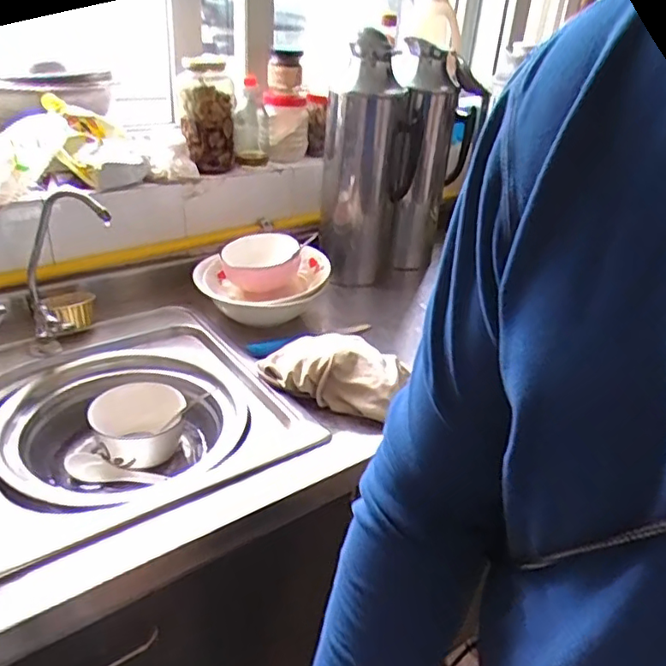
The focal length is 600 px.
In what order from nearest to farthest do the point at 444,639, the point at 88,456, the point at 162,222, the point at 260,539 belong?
1. the point at 444,639
2. the point at 260,539
3. the point at 88,456
4. the point at 162,222

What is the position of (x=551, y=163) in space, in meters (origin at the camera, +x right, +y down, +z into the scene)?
(0.081, -0.063, 0.222)

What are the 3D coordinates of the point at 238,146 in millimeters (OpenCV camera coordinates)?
(-166, -326, 1048)

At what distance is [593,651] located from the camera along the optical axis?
23.9cm

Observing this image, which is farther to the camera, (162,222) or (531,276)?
(162,222)

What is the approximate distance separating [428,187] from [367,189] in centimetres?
15.1

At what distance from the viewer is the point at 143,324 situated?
34.94 inches

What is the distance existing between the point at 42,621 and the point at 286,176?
81.0 centimetres

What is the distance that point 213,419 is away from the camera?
760mm

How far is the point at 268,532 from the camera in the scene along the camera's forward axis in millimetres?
627

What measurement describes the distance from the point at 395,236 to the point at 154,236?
0.423 meters

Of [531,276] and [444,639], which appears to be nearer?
[531,276]

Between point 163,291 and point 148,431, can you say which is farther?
point 163,291

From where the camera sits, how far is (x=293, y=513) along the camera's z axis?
2.076ft

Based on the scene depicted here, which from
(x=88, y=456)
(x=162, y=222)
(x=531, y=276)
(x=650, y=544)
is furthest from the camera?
(x=162, y=222)

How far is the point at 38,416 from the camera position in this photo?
743 millimetres

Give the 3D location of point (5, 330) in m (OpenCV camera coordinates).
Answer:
(-0.463, -0.004, 0.846)

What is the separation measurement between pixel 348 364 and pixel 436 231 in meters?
0.553

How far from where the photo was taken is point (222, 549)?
582mm

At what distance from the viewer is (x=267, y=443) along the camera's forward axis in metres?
0.675

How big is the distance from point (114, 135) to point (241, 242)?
26.2cm

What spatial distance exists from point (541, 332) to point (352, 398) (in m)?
0.495

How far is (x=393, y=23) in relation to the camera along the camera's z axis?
121.8 centimetres
